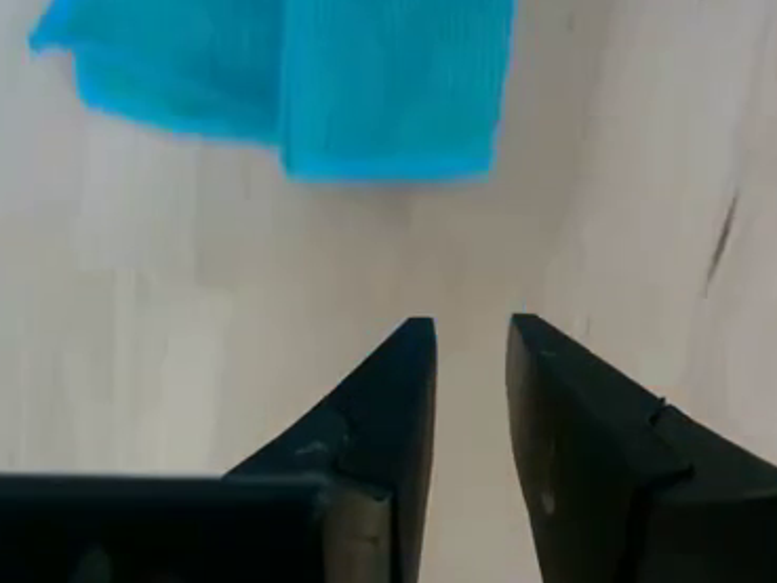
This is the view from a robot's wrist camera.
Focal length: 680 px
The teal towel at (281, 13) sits 0.12m from the gripper's fingertips.
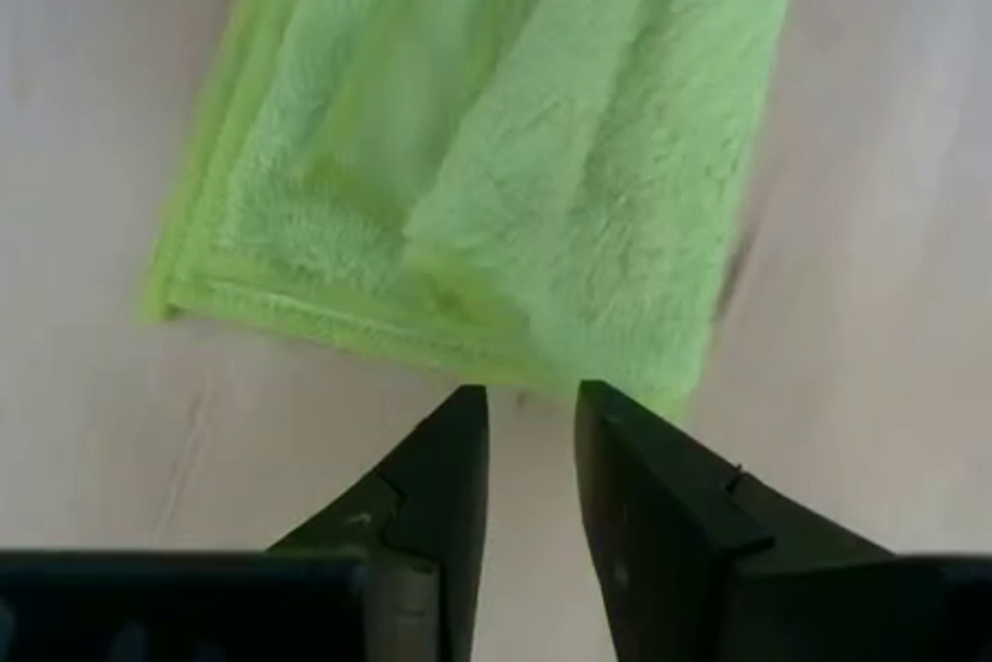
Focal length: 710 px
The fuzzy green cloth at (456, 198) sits 0.04m from the gripper's fingertips.
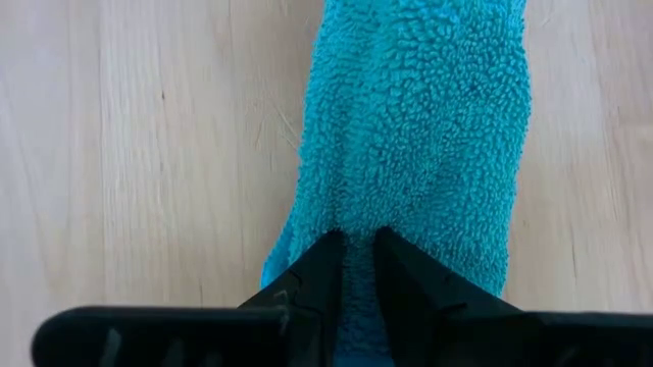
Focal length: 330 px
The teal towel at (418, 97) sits 0.05m from the gripper's fingertips.
